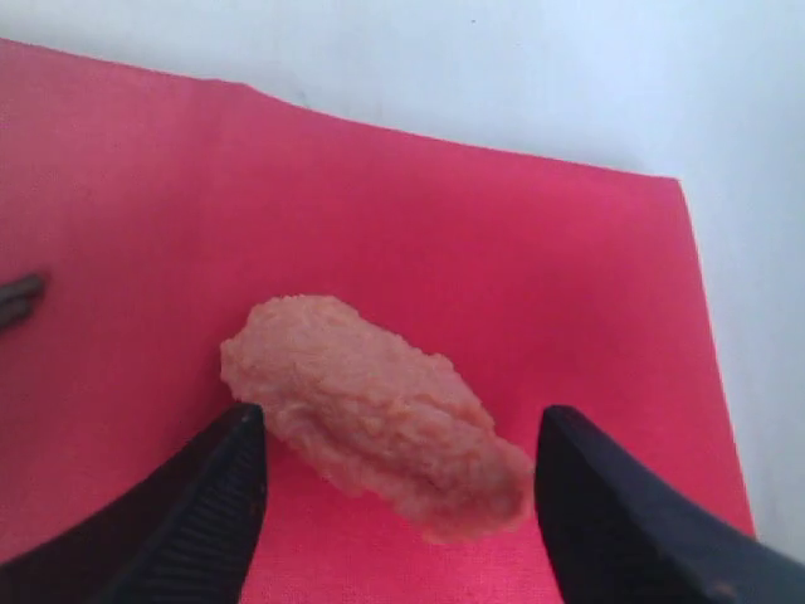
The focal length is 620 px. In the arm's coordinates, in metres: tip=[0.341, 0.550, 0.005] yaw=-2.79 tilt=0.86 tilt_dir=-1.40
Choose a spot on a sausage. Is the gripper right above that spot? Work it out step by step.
Sausage: pixel (379, 409)
Where the gripper would land: (397, 442)
Gap right in the image ~ -0.004 m
Gap up in the image ~ 0.006 m
Image right, in the arm's axes = (cos(yaw), sin(yaw)) = (cos(-2.79), sin(-2.79)) = (-0.939, -0.344)
Image up, in the arm's axes = (-sin(yaw), cos(yaw)) = (0.344, -0.939)
Move = gap right * image right + gap up * image up = -0.004 * (-0.939, -0.344) + 0.006 * (0.344, -0.939) = (0.006, -0.004) m
New position = tip + move = (0.341, 0.550) + (0.006, -0.004) = (0.347, 0.546) m
Distance to move = sqrt(0.006**2 + (-0.004)**2) = 0.007 m
Lined up (within 0.02 m)? 0.007 < 0.02, so yes
